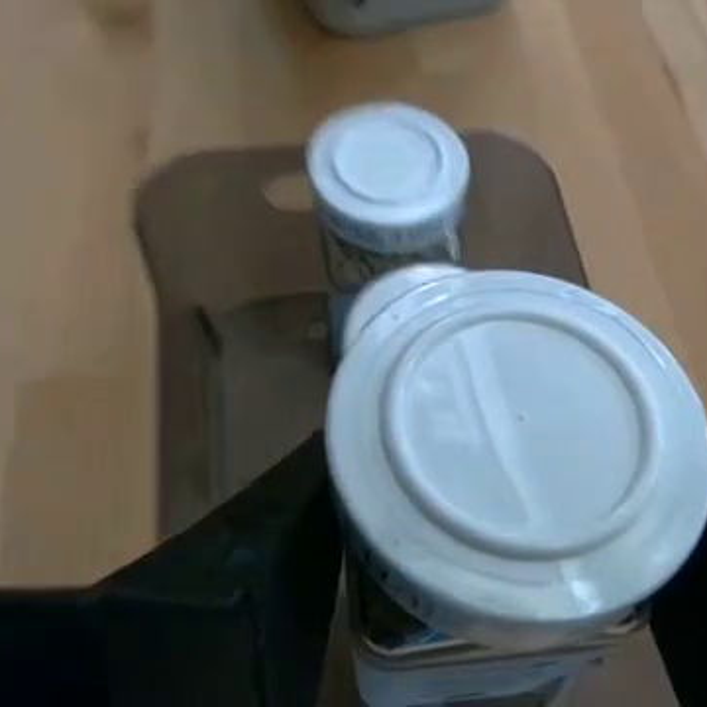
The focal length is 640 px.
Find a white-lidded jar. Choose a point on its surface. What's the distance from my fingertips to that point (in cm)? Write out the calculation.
Where the fingertips would meet: at (480, 461), depth: about 10.9 cm
White-lidded jar: at (521, 452), depth: about 7.0 cm
Ahead = object depth - fingertip depth = 7.0 - 10.9 = -3.9 cm
Right of the fingertips: about 0.1 cm
Down from the fingertips: about -0.8 cm
Distance = sqrt(ahead^2 + right^2 + down^2) = sqrt((-3.9)^2 + 0.1^2 + (-0.8)^2) = 4.0 cm
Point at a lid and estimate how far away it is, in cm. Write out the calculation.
Pixel: (389, 160)
Edge pixels: (309, 163), (468, 163)
Size in pixels = 468 - 309 = 159 px
Actual size: about 4.4 cm
Depth = focal length * actual size / size in pixels = 640 * 4.4 / 159 = 17.7 cm
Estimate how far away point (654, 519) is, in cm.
6.8
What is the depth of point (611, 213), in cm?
31.5
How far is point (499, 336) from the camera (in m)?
0.077
